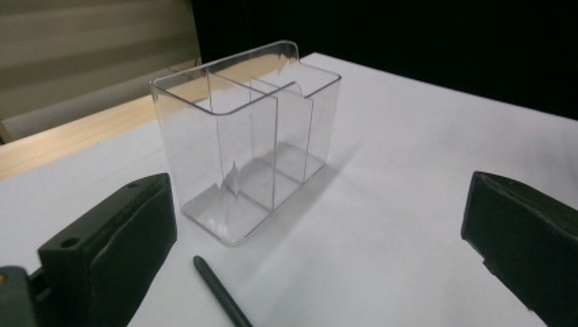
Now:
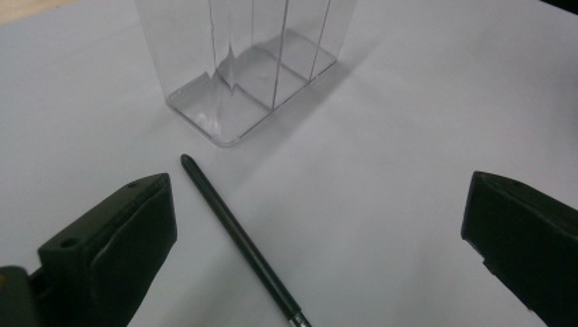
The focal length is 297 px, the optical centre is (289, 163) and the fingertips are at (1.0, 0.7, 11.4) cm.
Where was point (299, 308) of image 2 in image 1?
out of view
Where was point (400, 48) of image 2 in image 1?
[379, 148]
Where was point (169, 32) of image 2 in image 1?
[187, 155]
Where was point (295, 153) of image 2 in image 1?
[295, 247]
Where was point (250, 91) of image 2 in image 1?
[252, 196]
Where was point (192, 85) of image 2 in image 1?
[204, 195]
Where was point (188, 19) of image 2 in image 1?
[202, 145]
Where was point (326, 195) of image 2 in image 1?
[327, 283]
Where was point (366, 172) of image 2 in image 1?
[361, 258]
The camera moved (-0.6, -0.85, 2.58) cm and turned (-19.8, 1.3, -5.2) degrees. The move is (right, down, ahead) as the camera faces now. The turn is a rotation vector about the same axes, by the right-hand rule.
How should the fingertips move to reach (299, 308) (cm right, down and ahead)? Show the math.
Match in image 1: out of view, so can't triangulate
Estimated depth ≈ 13.3 cm
Right of the camera = (x − centre x) × depth ÷ focal length = (299 − 289) × 13.3 ÷ 297 = 0.4 cm
Down from the camera = (y − centre y) × depth ÷ focal length = (308 − 163) × 13.3 ÷ 297 = 6.5 cm
Offset = (right, down, depth) − fingertips = (0.4, 6.5, 13.3) − (1.0, 0.7, 11.4) = (-0.6, 5.8, 1.9) cm
Between the fingers? no
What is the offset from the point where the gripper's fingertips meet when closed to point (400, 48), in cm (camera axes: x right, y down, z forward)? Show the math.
Match in image 1: (379, 148)
Lens distortion: small
With the camera's turn undone = (379, 148) rotated by (19.8, -1.3, 5.2) degrees = (384, 48)
Parallax in x = 384 − 400 = -16 px
Pixels from centre = 384 − 289 = 95 px
Depth = (focal length × move right − pixels from centre × move ahead) ÷ parallax = (297 × (-0.6) − 95 × 2.58) ÷ (-16) = (-178.2 − 245.1) ÷ (-16) = -423.3 ÷ (-16) = 26.5 cm
Right of the camera = (x − centre x) × depth ÷ focal length = (400 − 289) × 26.5 ÷ 297 = 9.9 cm
Down from the camera = (y − centre y) × depth ÷ focal length = (48 − 163) × 26.5 ÷ 297 = -10.3 cm
Offset = (right, down, depth) − fingertips = (9.9, -10.3, 26.5) − (1.0, 0.7, 11.4) = (8.9, -11.0, 15.1) cm
Between the fingers? no
